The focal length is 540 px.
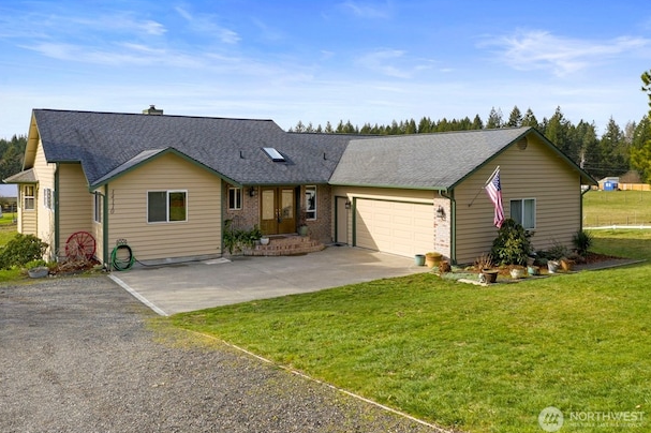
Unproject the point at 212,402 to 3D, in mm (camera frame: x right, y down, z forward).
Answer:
(-1416, 2339, 6720)

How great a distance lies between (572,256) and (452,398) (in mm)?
14372

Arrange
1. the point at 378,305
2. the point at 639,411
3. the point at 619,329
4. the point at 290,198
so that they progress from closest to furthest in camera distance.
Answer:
the point at 639,411, the point at 619,329, the point at 378,305, the point at 290,198

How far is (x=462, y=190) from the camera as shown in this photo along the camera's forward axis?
1751cm

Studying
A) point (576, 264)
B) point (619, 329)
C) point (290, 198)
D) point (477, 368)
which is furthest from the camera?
point (290, 198)

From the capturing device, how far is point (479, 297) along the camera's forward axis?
42.5 feet

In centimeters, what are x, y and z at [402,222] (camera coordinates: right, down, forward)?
(280, 22, 1953)

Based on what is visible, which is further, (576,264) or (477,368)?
(576,264)

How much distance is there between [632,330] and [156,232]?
1403cm

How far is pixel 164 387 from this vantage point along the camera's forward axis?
24.0 ft

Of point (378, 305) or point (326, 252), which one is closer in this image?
point (378, 305)

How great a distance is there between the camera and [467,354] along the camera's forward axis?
27.0 feet

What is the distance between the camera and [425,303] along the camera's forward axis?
12276 mm

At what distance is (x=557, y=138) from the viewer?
244 ft

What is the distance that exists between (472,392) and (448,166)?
12.6 meters

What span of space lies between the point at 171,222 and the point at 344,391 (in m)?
12.8

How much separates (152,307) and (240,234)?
313 inches

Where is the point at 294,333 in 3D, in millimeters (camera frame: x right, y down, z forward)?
(-570, 2150, 9813)

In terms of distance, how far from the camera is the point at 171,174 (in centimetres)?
1822

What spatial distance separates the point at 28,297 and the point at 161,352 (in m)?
6.75

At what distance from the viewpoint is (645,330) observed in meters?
9.63

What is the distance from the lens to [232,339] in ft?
31.8

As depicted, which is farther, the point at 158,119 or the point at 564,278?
the point at 158,119
